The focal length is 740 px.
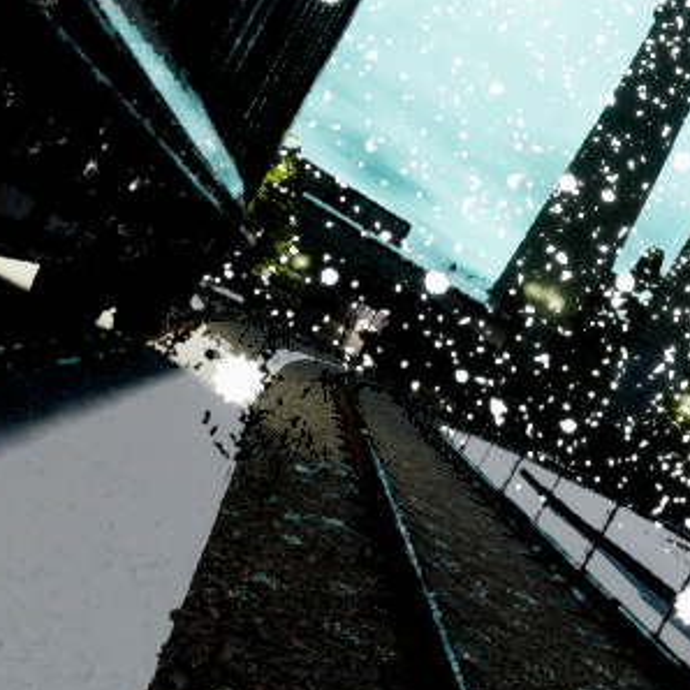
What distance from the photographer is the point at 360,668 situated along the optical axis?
8.60 ft

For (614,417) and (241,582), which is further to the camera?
(614,417)

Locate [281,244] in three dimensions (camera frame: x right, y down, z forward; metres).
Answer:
(-3.48, -6.03, 49.36)

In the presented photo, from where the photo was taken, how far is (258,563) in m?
3.41

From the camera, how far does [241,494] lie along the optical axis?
4.52 meters

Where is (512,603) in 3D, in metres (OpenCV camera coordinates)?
(1.16, 1.79, 4.83)

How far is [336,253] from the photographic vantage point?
5266 centimetres

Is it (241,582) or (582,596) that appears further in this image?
(582,596)

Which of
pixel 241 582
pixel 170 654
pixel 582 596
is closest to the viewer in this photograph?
pixel 170 654

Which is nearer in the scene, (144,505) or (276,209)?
(144,505)

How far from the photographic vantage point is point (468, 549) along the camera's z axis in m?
5.87

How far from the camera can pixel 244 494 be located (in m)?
4.54

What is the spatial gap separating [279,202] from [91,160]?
45165 millimetres

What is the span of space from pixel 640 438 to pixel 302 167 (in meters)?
32.8

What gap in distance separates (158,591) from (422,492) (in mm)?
5168

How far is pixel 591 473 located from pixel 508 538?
144ft

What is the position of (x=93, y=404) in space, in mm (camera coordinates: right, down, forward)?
(-1305, 353, 4346)

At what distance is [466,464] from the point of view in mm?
11463

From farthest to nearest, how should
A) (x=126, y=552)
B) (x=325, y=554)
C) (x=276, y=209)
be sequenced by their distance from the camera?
(x=276, y=209), (x=325, y=554), (x=126, y=552)

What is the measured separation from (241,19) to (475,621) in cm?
343

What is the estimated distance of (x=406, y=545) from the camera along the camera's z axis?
12.9 ft

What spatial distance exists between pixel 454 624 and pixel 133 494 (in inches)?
67.2

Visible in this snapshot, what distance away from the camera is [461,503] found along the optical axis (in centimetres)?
826
